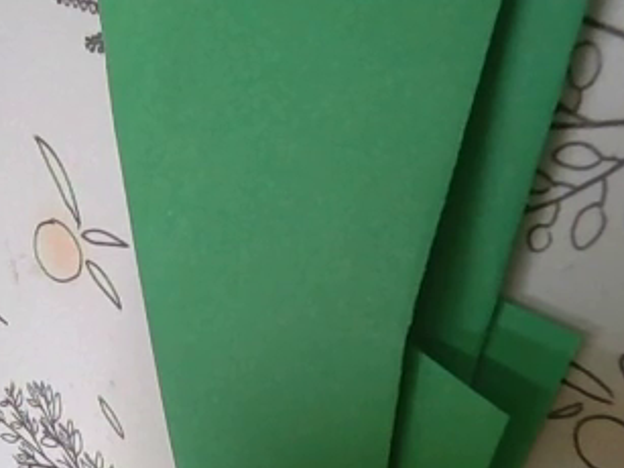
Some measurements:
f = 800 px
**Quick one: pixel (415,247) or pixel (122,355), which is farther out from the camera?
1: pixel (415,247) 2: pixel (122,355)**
2

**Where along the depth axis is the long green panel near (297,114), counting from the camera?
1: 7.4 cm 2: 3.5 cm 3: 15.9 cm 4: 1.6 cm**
1

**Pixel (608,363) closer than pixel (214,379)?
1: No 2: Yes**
2

